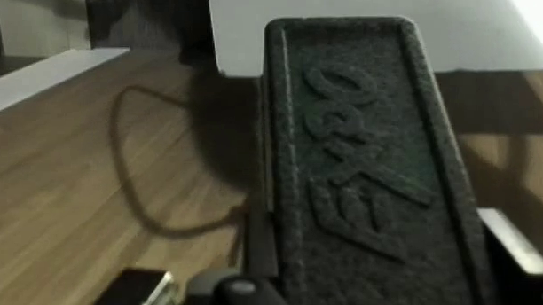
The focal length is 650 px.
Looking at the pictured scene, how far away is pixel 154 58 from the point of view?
48.13 inches

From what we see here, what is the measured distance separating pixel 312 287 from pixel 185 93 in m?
0.867

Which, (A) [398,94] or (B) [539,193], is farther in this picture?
(B) [539,193]

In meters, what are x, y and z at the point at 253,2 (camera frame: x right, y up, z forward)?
(-0.011, 0.090, 0.394)

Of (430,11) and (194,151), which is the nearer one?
(430,11)

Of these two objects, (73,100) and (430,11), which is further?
(73,100)

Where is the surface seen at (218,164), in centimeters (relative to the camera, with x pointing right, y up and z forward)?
(-5.8, -1.4, 71.6)

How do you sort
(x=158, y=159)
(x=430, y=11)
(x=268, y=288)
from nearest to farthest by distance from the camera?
(x=268, y=288) < (x=430, y=11) < (x=158, y=159)

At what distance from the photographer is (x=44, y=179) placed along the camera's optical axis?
2.284ft

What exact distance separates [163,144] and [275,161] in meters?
0.628

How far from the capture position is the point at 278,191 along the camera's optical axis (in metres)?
0.157

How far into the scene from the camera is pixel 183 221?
0.593 m

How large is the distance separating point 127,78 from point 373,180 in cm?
97.8

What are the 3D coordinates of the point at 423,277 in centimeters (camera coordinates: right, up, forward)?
(3.3, -2.8, 14.2)

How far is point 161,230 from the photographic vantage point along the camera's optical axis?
1.890 ft

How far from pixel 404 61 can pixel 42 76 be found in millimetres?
1041

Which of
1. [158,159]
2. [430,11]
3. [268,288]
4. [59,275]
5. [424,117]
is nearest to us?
[268,288]

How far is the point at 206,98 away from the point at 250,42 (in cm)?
55.4

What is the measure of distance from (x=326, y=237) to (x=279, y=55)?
64 mm

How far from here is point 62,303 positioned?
1.551 feet

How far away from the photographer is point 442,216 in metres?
0.154

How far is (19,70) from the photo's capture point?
1.191 metres

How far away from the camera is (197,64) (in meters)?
1.156
